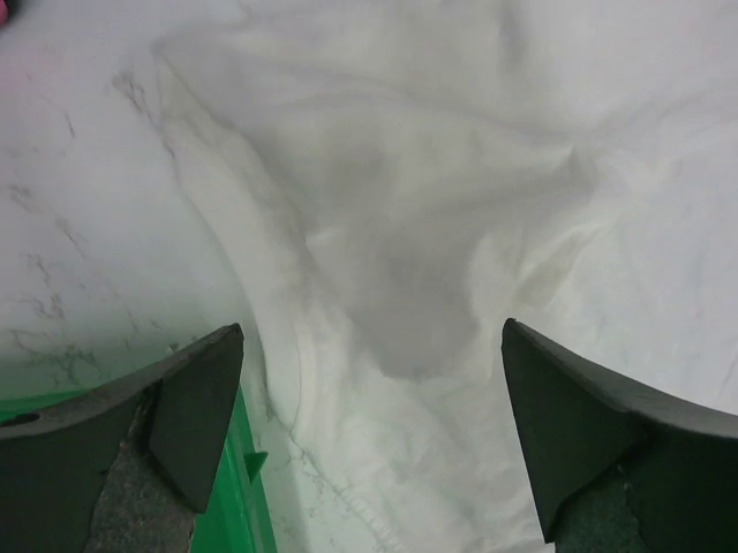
<question>How far in front of the end effector tip, along its axis, is the cloth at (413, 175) (m)?</question>
<answer>0.111</answer>
<question>Operator check: the green tray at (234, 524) left or right of TCP?</question>
<answer>left</answer>
<question>Right or left: which way to slide the gripper toward the cloth?</question>
<answer>right</answer>
